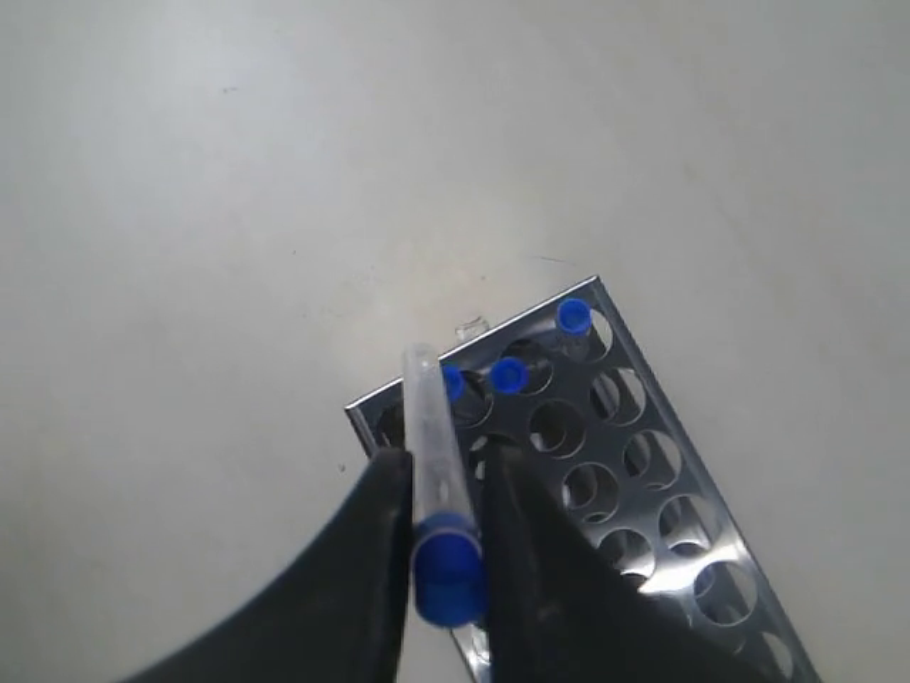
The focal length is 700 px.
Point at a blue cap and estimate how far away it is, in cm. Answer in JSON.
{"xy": [573, 313], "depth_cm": 23.4}
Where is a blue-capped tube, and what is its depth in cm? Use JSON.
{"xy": [447, 562], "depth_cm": 10.8}
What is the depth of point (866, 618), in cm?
33.7
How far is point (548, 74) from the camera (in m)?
0.376
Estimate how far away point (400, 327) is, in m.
0.352
